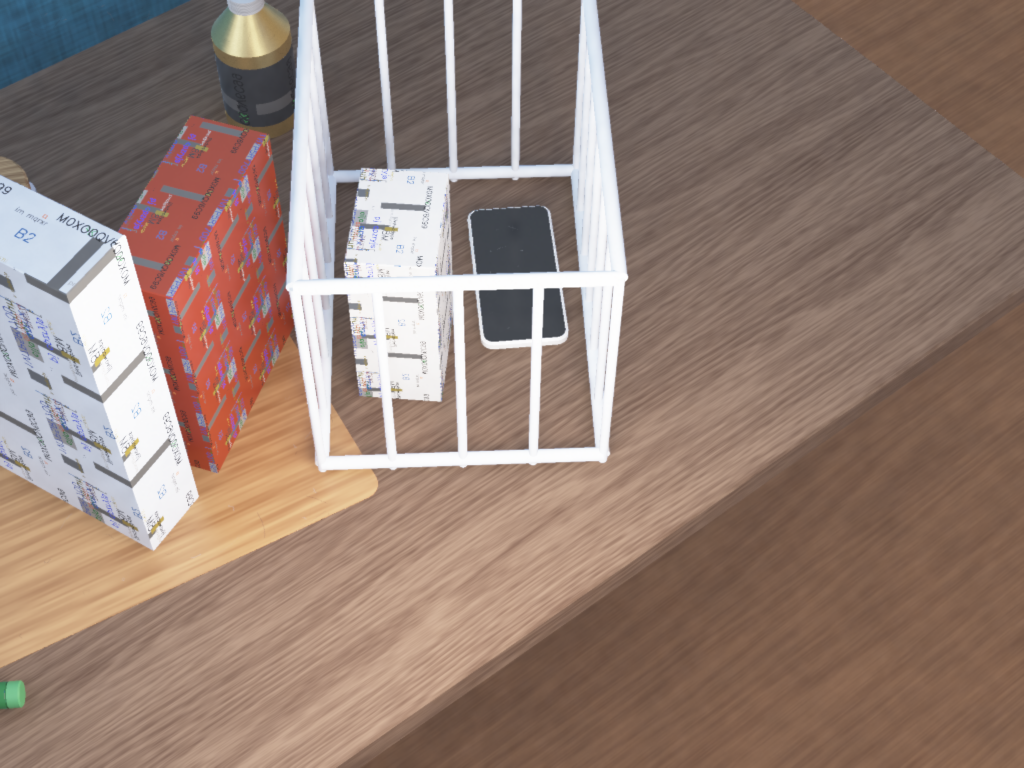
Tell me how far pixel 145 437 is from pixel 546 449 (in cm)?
30.1

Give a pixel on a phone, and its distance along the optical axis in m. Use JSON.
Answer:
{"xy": [515, 252], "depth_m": 1.332}

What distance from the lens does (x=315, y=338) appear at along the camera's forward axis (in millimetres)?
1162

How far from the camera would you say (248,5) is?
1321 mm

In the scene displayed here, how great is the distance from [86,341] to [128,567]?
9.75 inches

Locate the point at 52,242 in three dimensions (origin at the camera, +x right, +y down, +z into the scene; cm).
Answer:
(-27.3, -8.4, 95.8)

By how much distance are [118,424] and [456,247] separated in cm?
38.9

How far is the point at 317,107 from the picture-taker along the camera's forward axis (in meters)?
1.246

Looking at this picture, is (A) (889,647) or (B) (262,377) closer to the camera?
(B) (262,377)

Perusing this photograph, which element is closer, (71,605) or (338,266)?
(71,605)

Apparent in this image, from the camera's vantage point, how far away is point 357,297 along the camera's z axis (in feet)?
3.790

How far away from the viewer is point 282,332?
1.271 metres

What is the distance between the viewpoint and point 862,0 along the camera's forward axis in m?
2.532

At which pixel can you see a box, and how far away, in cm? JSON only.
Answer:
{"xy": [213, 278], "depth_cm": 110.1}

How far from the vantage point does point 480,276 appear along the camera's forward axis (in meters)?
1.043

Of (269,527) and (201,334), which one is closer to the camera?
(201,334)

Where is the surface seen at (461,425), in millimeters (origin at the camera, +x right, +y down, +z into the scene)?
(-37, 30, 1172)

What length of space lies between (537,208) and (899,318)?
1.024 feet

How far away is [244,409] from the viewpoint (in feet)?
4.038
